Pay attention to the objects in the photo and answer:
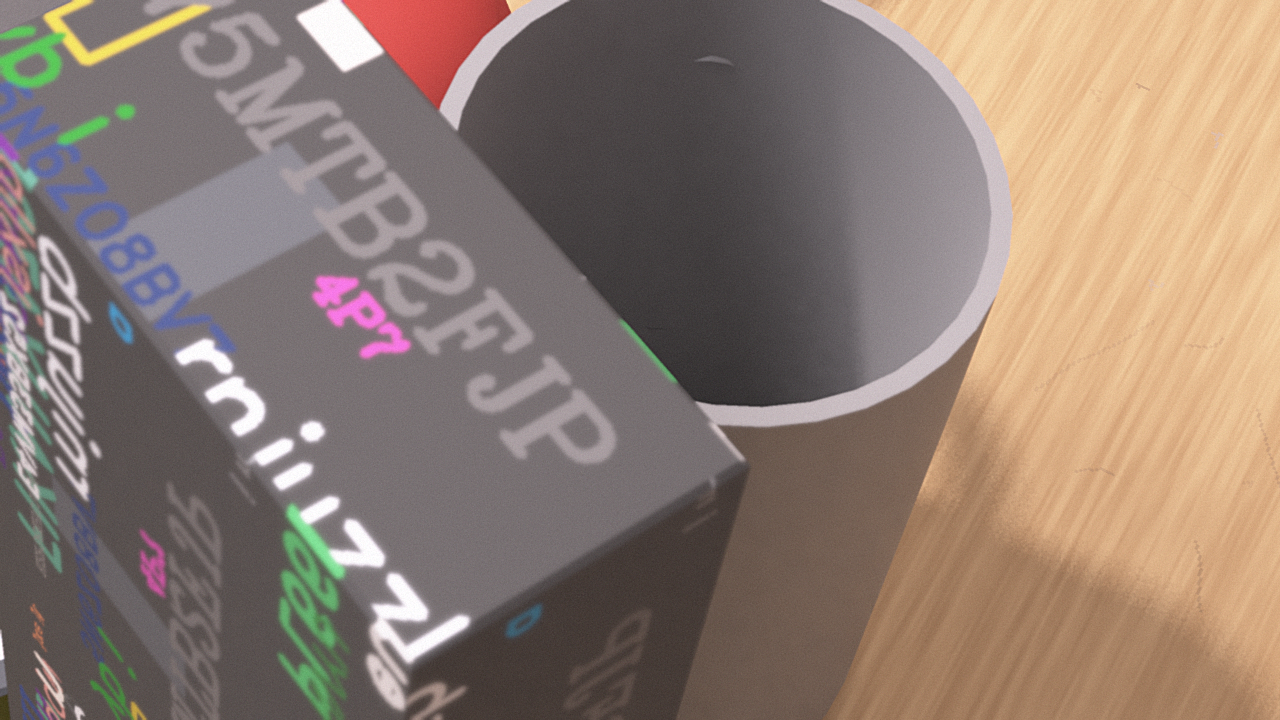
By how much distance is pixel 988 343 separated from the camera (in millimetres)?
522

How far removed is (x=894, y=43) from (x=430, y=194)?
132 millimetres

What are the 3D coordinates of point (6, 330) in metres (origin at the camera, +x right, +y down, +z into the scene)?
(-0.071, -0.003, 0.323)

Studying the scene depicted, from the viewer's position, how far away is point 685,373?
49.5 centimetres

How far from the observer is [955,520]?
0.499 m

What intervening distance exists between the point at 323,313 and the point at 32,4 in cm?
27.1

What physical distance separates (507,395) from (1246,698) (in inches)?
9.48

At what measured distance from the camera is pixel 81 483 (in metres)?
0.327

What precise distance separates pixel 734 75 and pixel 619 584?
6.38 inches

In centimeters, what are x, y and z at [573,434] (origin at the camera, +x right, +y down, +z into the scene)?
(-0.7, 0.7, 28.1)

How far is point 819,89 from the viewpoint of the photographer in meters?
0.427

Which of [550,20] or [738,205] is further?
[738,205]

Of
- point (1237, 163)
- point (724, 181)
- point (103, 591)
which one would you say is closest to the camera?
point (103, 591)

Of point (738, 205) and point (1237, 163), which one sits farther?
point (1237, 163)

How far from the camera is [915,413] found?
38.6 centimetres

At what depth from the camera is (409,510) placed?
0.273 m

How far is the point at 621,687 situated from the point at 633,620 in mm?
16

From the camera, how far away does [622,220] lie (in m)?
0.460

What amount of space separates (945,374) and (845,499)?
0.024 metres

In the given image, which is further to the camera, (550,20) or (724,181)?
(724,181)

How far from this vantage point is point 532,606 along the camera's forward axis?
0.272 m

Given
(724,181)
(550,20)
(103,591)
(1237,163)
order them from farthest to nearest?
(1237,163), (724,181), (550,20), (103,591)

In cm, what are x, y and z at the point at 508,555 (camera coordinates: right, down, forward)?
(-1.3, 1.9, 27.2)
